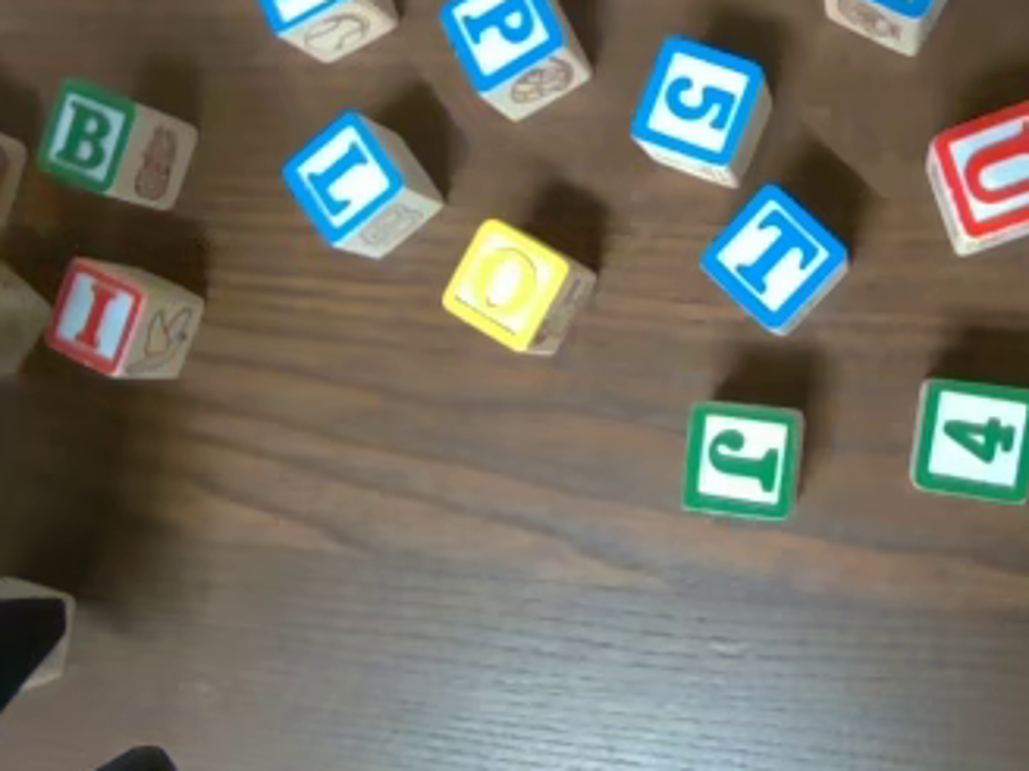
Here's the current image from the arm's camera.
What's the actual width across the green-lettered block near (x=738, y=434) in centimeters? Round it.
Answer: 3 cm.
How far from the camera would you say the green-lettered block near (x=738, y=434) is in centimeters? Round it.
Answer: 28 cm.
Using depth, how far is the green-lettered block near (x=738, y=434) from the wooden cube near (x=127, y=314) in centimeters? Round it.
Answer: 20 cm.
